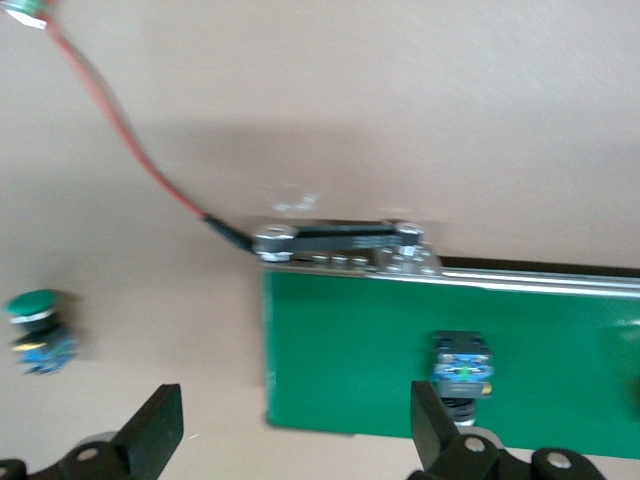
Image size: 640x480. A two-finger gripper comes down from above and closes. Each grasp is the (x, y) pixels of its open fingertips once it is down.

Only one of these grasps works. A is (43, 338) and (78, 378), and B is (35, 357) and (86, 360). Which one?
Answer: B

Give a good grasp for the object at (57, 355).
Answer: [[6, 299], [77, 294]]

